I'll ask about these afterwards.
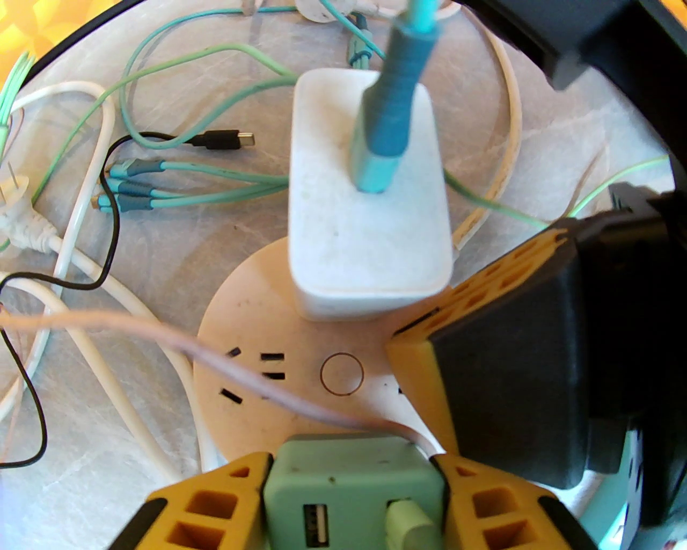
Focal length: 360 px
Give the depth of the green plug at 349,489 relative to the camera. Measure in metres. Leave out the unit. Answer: 0.066
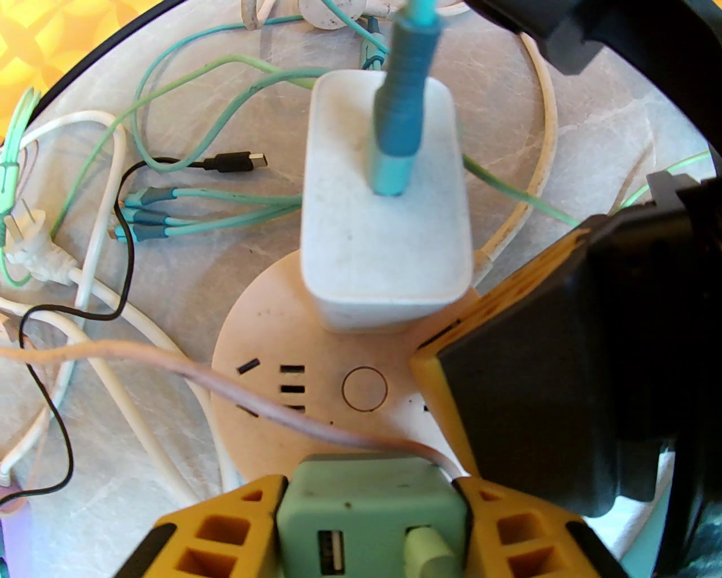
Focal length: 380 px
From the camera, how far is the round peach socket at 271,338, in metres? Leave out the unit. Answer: 0.112
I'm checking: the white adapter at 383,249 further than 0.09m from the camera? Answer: No
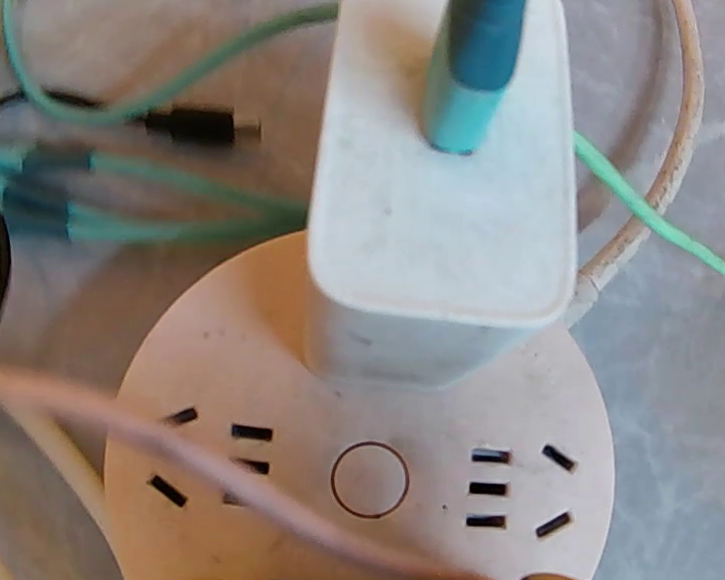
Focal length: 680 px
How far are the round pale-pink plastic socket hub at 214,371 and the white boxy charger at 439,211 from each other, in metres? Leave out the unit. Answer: 0.064
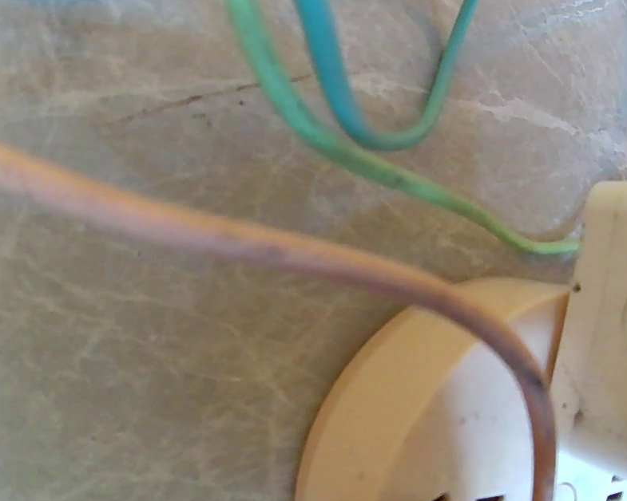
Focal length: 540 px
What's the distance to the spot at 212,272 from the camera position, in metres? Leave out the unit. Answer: 0.092
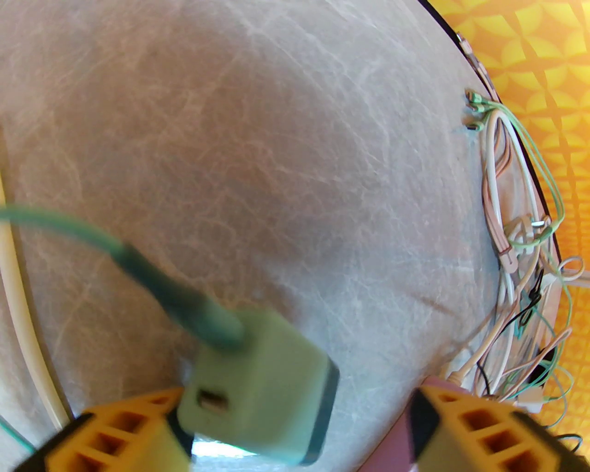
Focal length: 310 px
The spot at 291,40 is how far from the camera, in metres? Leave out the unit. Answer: 0.109
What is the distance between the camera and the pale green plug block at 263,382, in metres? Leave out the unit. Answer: 0.073
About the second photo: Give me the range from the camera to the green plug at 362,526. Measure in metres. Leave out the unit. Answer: 0.065
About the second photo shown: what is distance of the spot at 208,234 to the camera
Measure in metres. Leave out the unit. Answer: 0.155
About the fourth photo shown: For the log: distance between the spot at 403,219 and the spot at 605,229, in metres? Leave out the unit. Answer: 0.041
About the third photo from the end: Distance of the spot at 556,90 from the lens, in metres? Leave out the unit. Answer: 0.082
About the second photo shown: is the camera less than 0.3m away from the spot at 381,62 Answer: Yes
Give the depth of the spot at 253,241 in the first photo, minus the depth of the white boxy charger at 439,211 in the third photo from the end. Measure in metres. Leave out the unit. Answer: 0.072
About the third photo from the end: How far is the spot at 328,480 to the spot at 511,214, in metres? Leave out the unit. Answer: 0.066
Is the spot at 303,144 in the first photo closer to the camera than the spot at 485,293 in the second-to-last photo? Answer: Yes
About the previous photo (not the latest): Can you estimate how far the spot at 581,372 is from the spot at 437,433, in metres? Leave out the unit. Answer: 0.030
